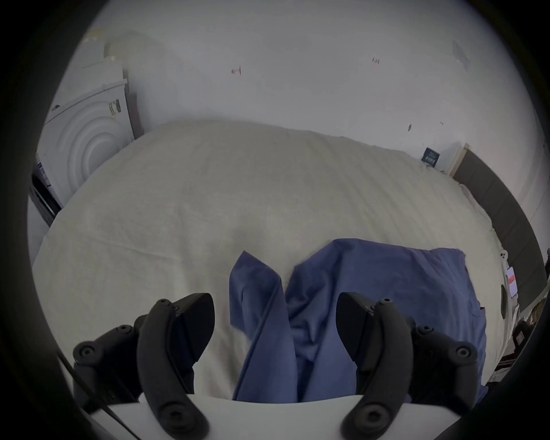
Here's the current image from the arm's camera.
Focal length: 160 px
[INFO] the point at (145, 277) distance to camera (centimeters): 16
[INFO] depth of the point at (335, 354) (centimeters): 13
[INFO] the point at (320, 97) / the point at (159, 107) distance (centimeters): 85
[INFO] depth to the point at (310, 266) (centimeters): 20
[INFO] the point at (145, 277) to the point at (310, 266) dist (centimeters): 22
